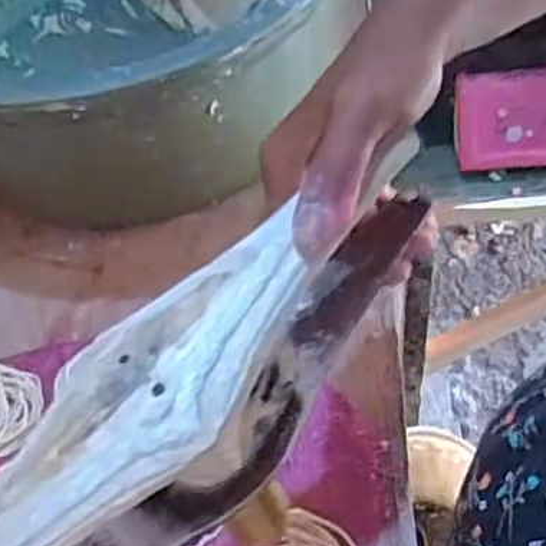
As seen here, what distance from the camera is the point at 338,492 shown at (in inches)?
18.33

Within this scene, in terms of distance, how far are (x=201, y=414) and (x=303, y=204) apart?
0.087 meters

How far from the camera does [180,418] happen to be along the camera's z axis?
282 millimetres

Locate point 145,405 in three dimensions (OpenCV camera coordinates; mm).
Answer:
(-44, 48, 285)

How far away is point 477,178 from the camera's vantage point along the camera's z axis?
983mm

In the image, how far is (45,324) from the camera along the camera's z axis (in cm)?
58.2

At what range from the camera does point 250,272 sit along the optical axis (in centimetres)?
30.8

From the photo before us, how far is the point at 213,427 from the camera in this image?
283 millimetres

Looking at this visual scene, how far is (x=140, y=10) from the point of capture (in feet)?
2.583

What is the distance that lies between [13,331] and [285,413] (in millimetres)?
308

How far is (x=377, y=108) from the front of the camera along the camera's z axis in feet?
1.065

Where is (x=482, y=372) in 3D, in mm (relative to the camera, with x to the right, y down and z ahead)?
(411, 198, 1537)

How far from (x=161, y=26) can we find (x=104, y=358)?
1.746 ft

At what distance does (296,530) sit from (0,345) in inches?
10.31

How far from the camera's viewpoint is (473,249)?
1717 millimetres

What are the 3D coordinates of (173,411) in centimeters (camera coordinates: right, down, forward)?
(-3.5, 5.0, 28.3)
